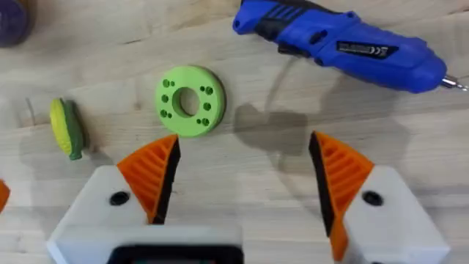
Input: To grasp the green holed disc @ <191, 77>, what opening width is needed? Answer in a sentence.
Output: The true width of the green holed disc @ <191, 77> is 9.1 cm.
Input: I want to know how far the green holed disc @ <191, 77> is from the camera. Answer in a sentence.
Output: From where the picture was taken, the green holed disc @ <191, 77> is about 32.2 cm away.
